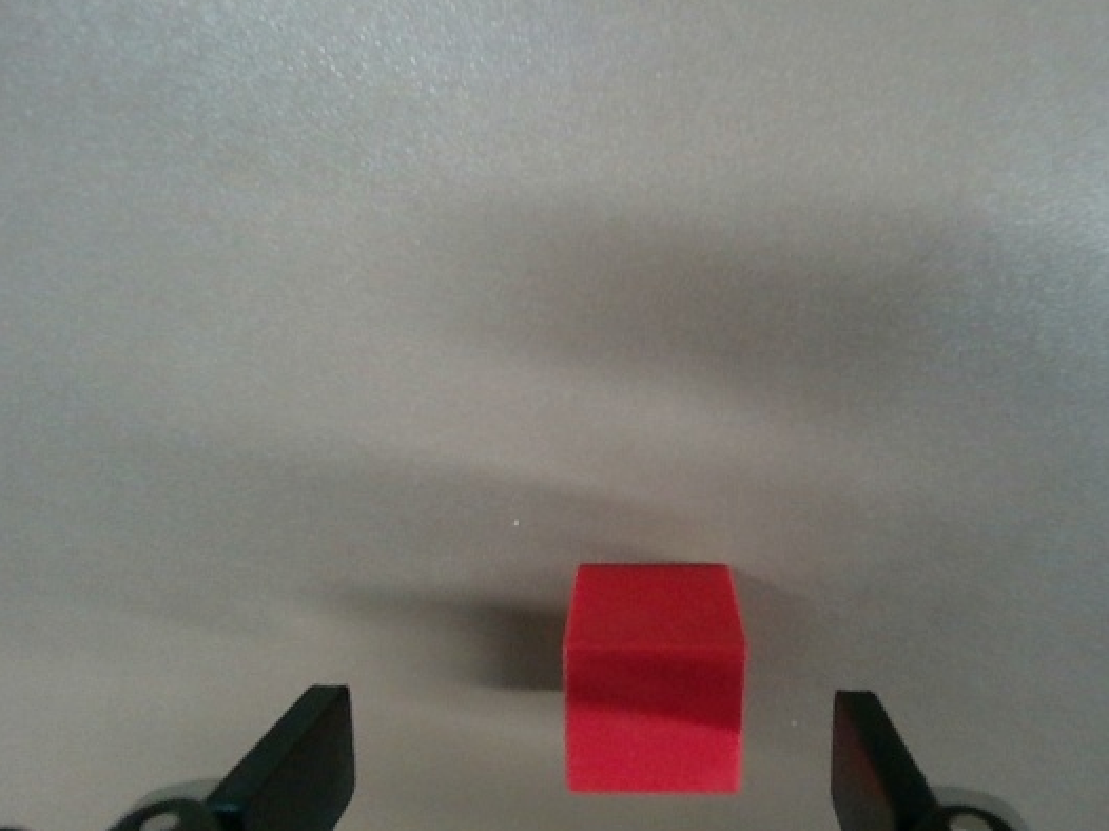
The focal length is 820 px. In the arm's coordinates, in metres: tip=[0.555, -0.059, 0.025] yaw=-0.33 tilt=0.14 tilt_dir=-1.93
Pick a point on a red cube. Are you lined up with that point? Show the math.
Red cube: pixel (656, 678)
Where the gripper would land: (594, 742)
Gap right in the picture ≈ 0.013 m
Gap up in the picture ≈ 0.021 m
Picture right, in the arm's axes = (cos(yaw), sin(yaw)) = (cos(-0.33), sin(-0.33)) = (0.946, -0.324)
Picture up, in the arm's axes = (-sin(yaw), cos(yaw)) = (0.324, 0.946)
Move = gap right × picture right + gap up × picture up = 0.013 × (0.946, -0.324) + 0.021 × (0.324, 0.946) = (0.019, 0.016) m
Target = tip + move = (0.555, -0.059) + (0.019, 0.016) = (0.574, -0.043) m
Distance to move = √(0.019² + 0.016²) = 0.025 m
Lined up (within 0.02 m)? 0.025 ≥ 0.02, so no
